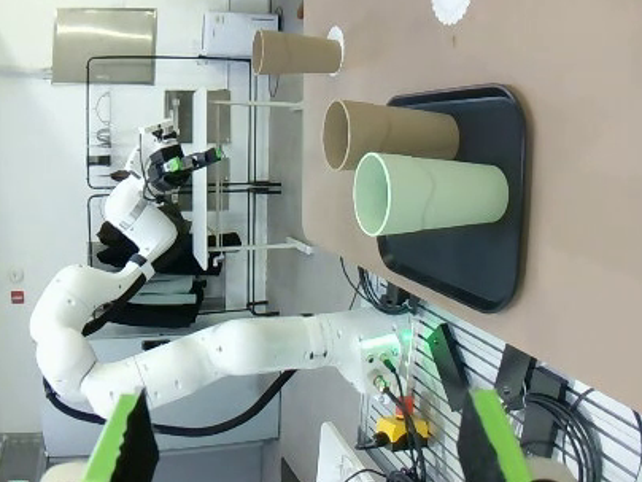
Along the camera's viewing axis, the spot at pixel (x=533, y=204) is 58.5 cm out.
Depth comparison of the spot at pixel (x=526, y=285) and the spot at pixel (x=59, y=40): the farther is the spot at pixel (x=59, y=40).
A string stretched from the spot at pixel (x=639, y=349) to the spot at pixel (x=243, y=190) would measure 400.4 cm.
From where the picture was taken, the spot at pixel (x=243, y=190) is about 432.7 cm away.
In this image, the depth of the spot at pixel (x=556, y=481) is roughly 9.8 cm.
Depth comparison of the spot at pixel (x=208, y=35) and the spot at pixel (x=639, y=349): the farther is the spot at pixel (x=208, y=35).
A straight line from the spot at pixel (x=526, y=285) to the spot at pixel (x=208, y=35) would be 401.2 cm long.
